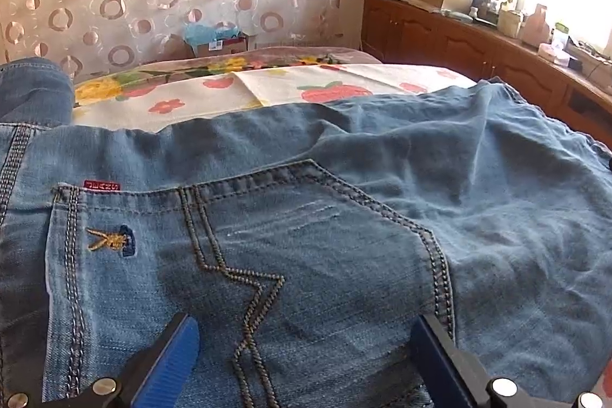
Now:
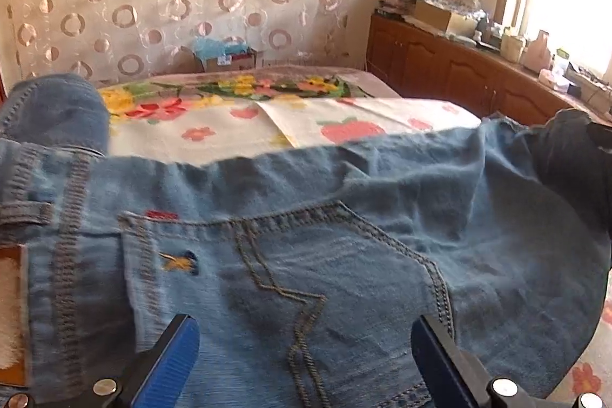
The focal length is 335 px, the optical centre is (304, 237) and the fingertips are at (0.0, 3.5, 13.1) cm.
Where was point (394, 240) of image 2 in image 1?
[379, 204]
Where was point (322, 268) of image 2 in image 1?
[283, 241]
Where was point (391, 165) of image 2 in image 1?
[378, 123]
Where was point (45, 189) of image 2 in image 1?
out of view
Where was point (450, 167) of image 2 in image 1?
[447, 122]
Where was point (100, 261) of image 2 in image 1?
[24, 240]
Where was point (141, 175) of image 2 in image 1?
[85, 145]
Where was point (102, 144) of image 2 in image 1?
[61, 123]
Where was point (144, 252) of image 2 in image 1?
[71, 229]
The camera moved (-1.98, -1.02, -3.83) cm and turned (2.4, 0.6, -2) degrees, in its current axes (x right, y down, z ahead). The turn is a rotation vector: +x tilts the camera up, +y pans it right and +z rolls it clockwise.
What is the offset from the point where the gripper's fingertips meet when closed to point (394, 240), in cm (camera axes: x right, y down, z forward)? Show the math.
Match in image 1: (379, 204)
Lens distortion: small
Without the rotation = (379, 204) rotated by (-2.4, -0.6, 2) degrees = (376, 221)
Parallax in y = 221 − 240 = -19 px
Pixels from centre = 221 − 237 = -16 px
Depth = (focal length × move down − pixels from centre × move ahead) ÷ parallax = (335 × (-1.02) − (-16) × (-3.83)) ÷ (-19) = (-341.7 − 61.28) ÷ (-19) = -402.98 ÷ (-19) = 21.2 cm
Right of the camera ≈ 5.9 cm
Down from the camera ≈ 0.2 cm
From the fingertips = (right, down, depth) − fingertips = (5.9, 0.2, 21.2) − (0.0, 3.5, 13.1) = (5.9, -3.3, 8.1) cm
Would the fingertips close on that exact spot? no
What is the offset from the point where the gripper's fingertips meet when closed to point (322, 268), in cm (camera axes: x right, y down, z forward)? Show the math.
Match in image 1: (283, 241)
Lens distortion: small
Without the rotation = (283, 241) rotated by (-2.4, -0.6, 2) degrees = (279, 254)
Parallax in x = 279 − 322 = -43 px
Pixels from centre = 279 − 304 = -25 px
Depth = (focal length × move right − pixels from centre × move ahead) ÷ parallax = (335 × (-1.98) − (-25) × (-3.83)) ÷ (-43) = (-663.3 − 95.75) ÷ (-43) = -759.05 ÷ (-43) = 17.7 cm
Right of the camera = (x − centre x) × depth ÷ focal length = (322 − 304) × 17.7 ÷ 335 = 1.0 cm
Down from the camera = (y − centre y) × depth ÷ focal length = (268 − 237) × 17.7 ÷ 335 = 1.6 cm
From the fingertips = (right, down, depth) − fingertips = (1.0, 1.6, 17.7) − (0.0, 3.5, 13.1) = (1.0, -1.9, 4.6) cm
Would the fingertips close on that exact spot? no
